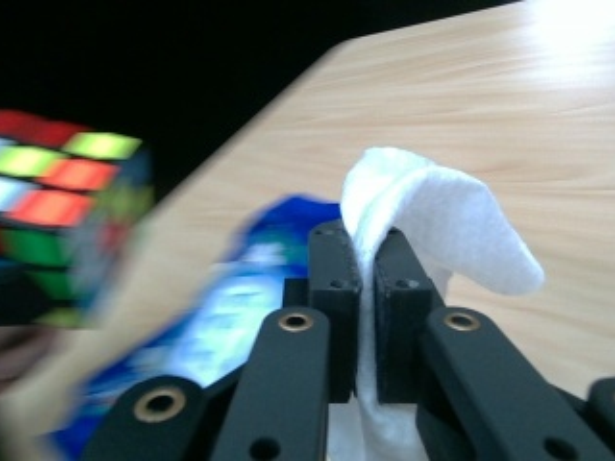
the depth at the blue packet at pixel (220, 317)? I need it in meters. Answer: Around 0.241 m
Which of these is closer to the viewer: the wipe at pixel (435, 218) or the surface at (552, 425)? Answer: The surface at (552, 425)
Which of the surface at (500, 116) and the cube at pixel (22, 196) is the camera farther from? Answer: The surface at (500, 116)
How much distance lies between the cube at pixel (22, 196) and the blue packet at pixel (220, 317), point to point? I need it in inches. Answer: Around 5.1 in
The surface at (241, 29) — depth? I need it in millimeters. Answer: Around 1127 mm
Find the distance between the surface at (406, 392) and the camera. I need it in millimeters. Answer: Around 79 mm
